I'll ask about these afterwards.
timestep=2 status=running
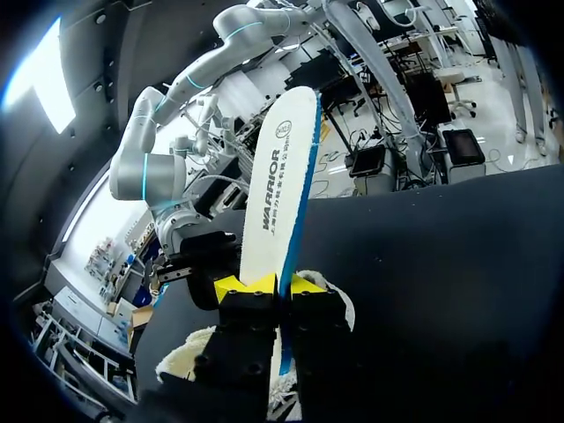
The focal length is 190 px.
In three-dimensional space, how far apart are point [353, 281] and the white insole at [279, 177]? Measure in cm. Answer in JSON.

{"estimate_cm": 13.9}

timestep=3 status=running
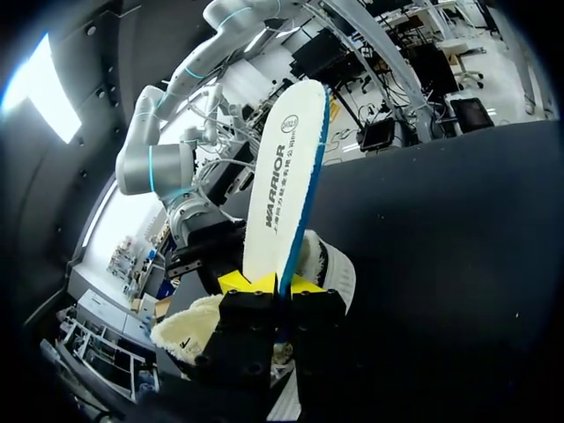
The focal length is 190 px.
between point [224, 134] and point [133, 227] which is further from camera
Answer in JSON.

{"estimate": "point [133, 227]"}

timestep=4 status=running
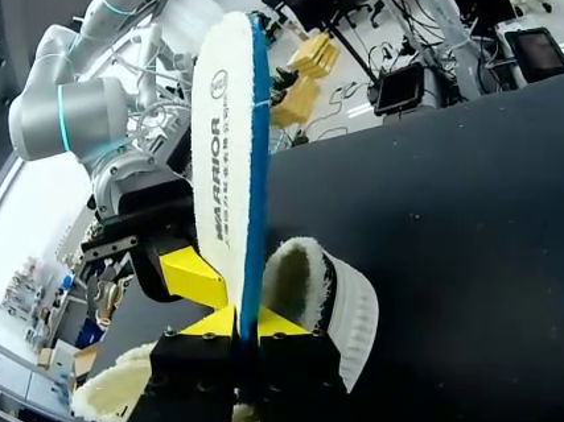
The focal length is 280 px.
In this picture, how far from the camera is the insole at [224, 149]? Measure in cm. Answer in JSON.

{"estimate_cm": 9.9}

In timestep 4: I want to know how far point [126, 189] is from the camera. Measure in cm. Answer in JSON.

{"estimate_cm": 19.9}

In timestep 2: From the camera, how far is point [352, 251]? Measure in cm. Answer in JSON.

{"estimate_cm": 20.4}

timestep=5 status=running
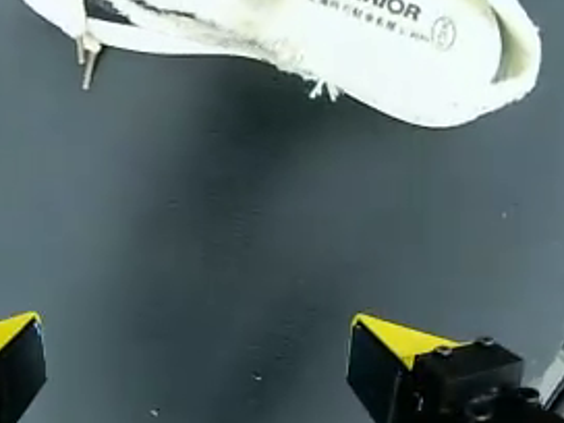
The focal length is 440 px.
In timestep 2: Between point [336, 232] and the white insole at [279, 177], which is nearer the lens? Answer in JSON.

{"estimate": "white insole at [279, 177]"}

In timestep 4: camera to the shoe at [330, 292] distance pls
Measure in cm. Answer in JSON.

{"estimate_cm": 12.0}

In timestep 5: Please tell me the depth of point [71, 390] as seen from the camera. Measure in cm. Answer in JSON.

{"estimate_cm": 24.5}

